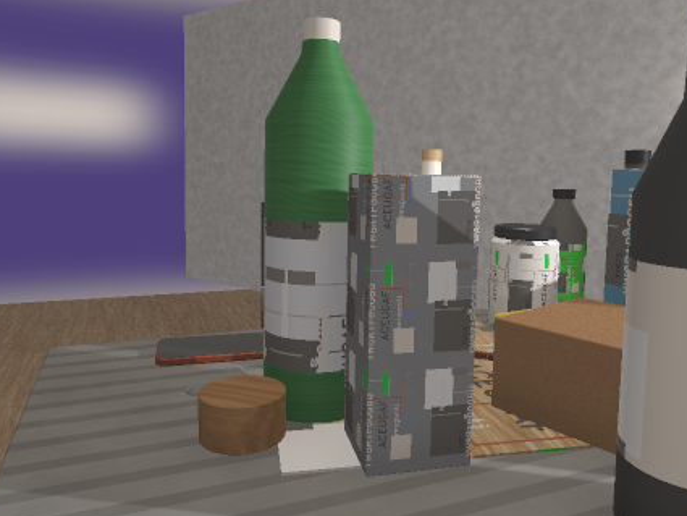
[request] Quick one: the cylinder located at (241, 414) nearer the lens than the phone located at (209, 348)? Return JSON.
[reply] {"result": true}
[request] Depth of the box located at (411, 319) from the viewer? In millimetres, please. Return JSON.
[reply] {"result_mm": 358}
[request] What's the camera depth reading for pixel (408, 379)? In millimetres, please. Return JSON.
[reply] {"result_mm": 363}
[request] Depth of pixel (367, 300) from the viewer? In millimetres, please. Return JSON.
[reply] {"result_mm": 356}
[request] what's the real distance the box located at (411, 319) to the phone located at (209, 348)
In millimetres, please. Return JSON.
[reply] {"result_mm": 310}
